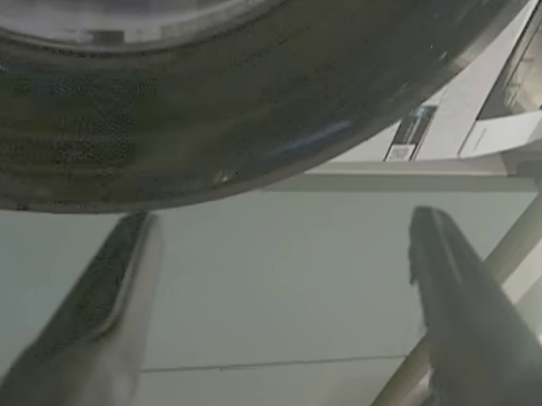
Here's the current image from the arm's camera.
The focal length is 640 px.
How far does pixel column 363, row 193 lie from the point of view of this shot?
About 0.578 meters
Depth to pixel column 541, row 89, please.
About 0.497 meters
Estimate how far from the lens pixel column 485, row 122 is.
About 0.517 meters
What's the camera's distance to pixel column 251, row 302?
About 0.728 meters
